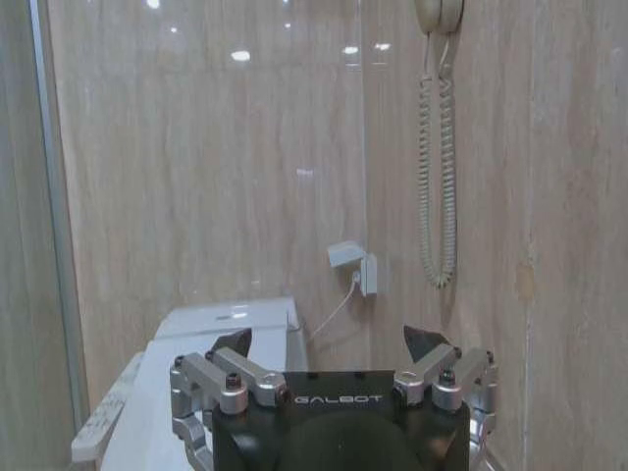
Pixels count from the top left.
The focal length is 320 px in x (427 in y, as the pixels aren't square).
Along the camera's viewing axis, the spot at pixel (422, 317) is 648 mm out.
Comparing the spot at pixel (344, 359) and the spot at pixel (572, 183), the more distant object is the spot at pixel (344, 359).
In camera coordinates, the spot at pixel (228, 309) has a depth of 969 mm.
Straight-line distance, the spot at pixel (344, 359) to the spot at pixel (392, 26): 823 mm.
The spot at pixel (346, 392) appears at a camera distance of 142 mm.
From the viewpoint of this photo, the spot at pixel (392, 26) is 791 mm away.
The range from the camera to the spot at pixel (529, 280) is 348 mm.
